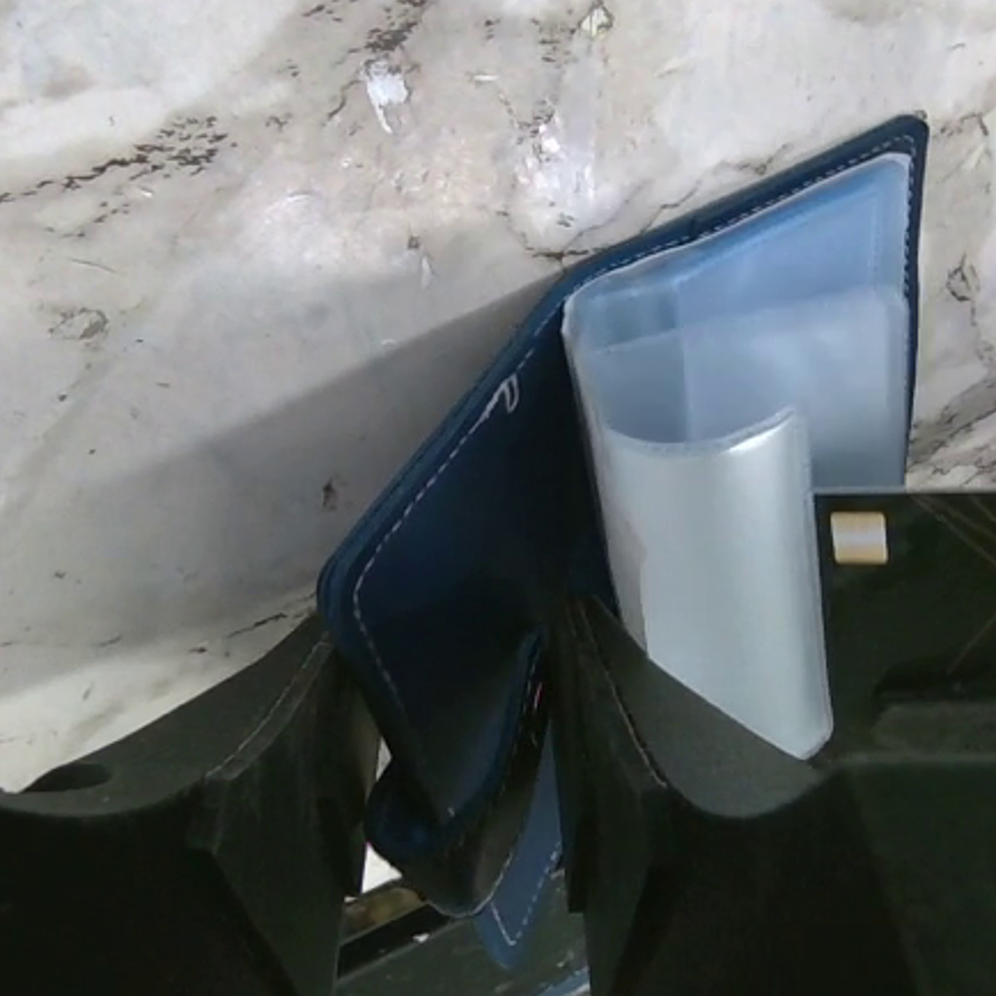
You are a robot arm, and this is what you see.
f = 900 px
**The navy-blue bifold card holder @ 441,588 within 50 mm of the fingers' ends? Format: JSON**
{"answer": true}

